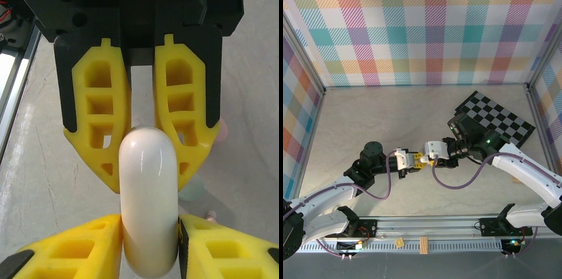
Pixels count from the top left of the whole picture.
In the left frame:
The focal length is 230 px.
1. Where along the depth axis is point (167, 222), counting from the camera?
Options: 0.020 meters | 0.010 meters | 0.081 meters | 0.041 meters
0.081 meters
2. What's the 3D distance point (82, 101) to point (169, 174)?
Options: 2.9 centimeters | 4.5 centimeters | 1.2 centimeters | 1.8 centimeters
4.5 centimeters
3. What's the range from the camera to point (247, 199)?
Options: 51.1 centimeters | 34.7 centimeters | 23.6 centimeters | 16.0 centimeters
34.7 centimeters
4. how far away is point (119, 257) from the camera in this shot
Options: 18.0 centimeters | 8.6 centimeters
8.6 centimeters
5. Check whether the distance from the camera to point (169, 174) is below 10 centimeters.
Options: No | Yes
Yes
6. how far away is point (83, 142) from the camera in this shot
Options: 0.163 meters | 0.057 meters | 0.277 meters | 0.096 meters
0.096 meters
